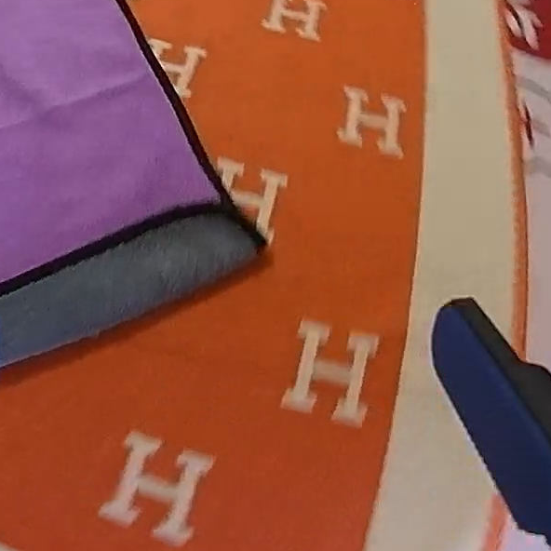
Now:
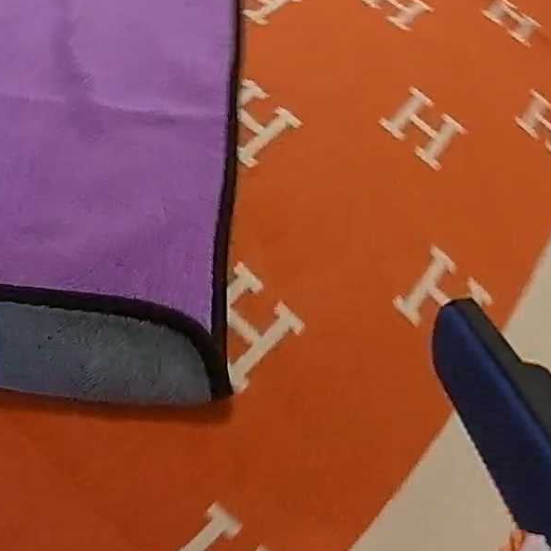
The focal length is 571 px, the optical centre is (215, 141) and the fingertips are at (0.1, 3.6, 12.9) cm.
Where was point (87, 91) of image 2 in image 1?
[42, 101]
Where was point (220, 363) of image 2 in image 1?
[249, 224]
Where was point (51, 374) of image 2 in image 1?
[141, 294]
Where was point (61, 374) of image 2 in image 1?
[148, 290]
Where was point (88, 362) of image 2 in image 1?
[161, 270]
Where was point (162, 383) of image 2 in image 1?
[218, 257]
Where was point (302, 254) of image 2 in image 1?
[258, 134]
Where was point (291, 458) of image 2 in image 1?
[332, 264]
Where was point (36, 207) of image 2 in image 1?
[58, 193]
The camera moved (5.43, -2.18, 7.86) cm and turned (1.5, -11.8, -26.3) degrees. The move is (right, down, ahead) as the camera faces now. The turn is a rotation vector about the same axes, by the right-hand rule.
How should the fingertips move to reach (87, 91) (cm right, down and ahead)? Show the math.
Same point in image 1: (42, 101)
Lens distortion: small
Corrected for the turn = (42, 101) rotated by (-1.5, 11.8, 26.3) degrees = (191, 73)
Shift in x = 191 - 87 = 104 px
Pixels from centre = 191 - 215 = -24 px
Depth = (focal length * move right - pixels from centre * move ahead) / shift = (571 * 5.43 - (-24) * 7.86) / 104 = (3100.53 - (-188.64)) / 104 = 3289.17 / 104 = 31.6 cm
Right of the camera ≈ -7.3 cm
Down from the camera ≈ -2.8 cm
Offset = (right, down, depth) - fingertips = (-7.3, -2.8, 31.6) - (0.1, 3.6, 12.9) = (-7.4, -6.4, 18.7) cm
If I closed now, would that point be between the fingertips? no
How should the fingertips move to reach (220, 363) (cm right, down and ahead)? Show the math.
Same point in image 1: (249, 224)
Lens distortion: noticeable, but triangulation still works here
Corrected for the turn = (249, 224) rotated by (-1.5, 11.8, 26.3) degrees = (321, 275)
Shift in x = 321 - 220 = 101 px
Pixels from centre = 321 - 215 = 106 px
Depth = (focal length * move right - pixels from centre * move ahead) / shift = (571 * 5.43 - 106 * 7.86) / 101 = (3100.53 - 833.16) / 101 = 2267.37 / 101 = 22.4 cm
Right of the camera ≈ 0.2 cm
Down from the camera ≈ 9.2 cm
Offset = (right, down, depth) - fingertips = (0.2, 9.2, 22.4) - (0.1, 3.6, 12.9) = (0.1, 5.6, 9.5) cm
If I closed now, would that point be between the fingertips? no
